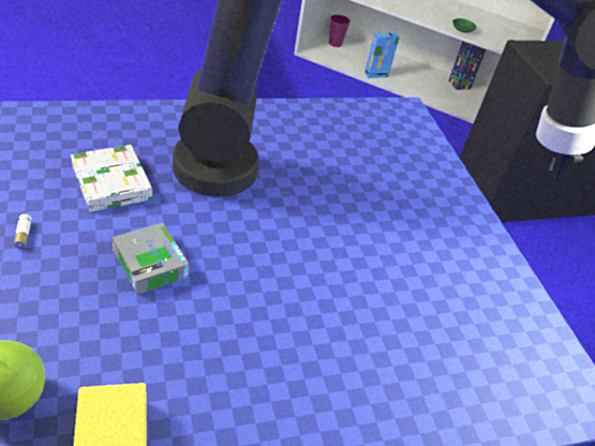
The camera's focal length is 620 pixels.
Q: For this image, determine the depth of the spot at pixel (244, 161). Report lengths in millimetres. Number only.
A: 944
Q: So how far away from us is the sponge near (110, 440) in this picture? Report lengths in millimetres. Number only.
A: 600
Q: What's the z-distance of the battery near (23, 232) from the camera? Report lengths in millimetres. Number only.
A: 808
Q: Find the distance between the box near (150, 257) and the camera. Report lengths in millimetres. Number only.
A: 791
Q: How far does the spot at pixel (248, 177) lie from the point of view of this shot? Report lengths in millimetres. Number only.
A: 929
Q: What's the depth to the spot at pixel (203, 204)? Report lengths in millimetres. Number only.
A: 914
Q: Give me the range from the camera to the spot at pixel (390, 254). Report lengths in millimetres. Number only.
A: 894
